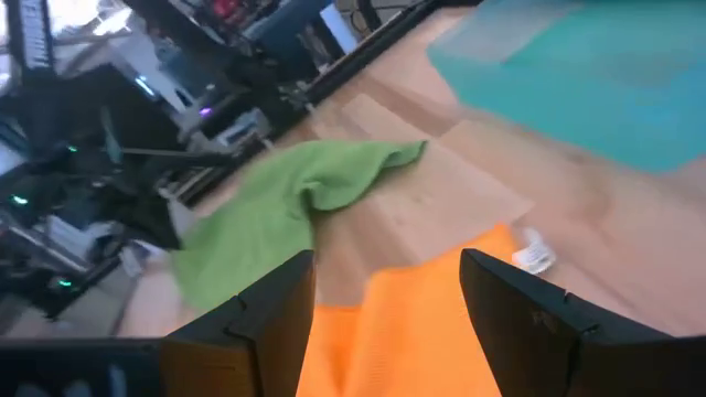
Query: Sideways adjustment for the green towel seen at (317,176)?
Result: Measured sideways from the fingers, the position of the green towel is 0.054 m to the left.
Query: The small white care tag seen at (535,257) sideways from the fingers: how far?
Result: Laterally, the small white care tag seen at (535,257) lies away from the gripper tips by 0.100 m to the right.
Query: Would moving the gripper 0.16 m in its pointing direction leave it still before the green towel? Return a boolean.
Result: True
